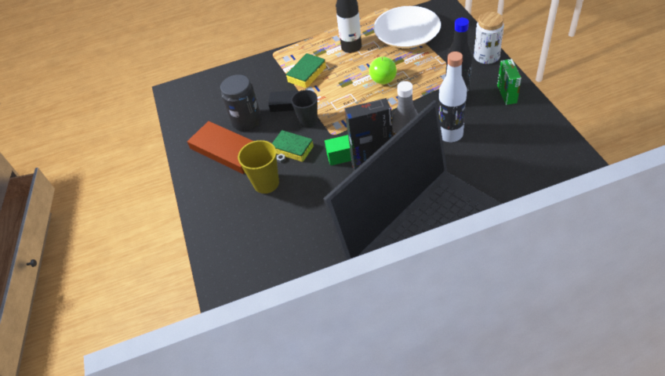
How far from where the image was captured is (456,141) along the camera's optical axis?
1.364 metres

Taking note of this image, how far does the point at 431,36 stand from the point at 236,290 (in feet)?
2.934

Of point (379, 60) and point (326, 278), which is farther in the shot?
point (379, 60)

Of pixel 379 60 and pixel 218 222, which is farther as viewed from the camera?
pixel 379 60

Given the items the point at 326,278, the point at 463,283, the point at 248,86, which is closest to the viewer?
the point at 326,278

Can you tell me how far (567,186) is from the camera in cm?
58.3

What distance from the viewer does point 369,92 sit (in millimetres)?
1505

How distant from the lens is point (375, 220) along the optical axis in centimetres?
116.7

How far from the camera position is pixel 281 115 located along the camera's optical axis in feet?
4.895

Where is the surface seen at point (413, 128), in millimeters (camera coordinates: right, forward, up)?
(161, 1139, 119)

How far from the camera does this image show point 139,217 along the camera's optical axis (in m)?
2.407

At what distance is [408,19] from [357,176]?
78.0 cm

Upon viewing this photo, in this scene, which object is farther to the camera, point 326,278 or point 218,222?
point 218,222

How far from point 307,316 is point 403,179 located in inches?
25.69

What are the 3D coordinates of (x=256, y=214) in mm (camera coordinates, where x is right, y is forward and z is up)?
(-171, 1296, -59)

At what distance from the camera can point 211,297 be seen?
3.849ft

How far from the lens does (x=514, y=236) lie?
1.947ft

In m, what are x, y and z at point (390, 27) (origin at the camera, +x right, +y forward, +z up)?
(0.167, 1.659, 0.465)

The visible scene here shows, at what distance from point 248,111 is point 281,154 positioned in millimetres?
141

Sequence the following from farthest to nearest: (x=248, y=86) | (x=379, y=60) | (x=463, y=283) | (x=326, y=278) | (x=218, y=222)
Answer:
(x=379, y=60), (x=248, y=86), (x=218, y=222), (x=463, y=283), (x=326, y=278)

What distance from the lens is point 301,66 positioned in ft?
5.116

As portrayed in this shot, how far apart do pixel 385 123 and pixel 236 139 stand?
1.314ft

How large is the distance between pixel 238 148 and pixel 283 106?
18.0 centimetres
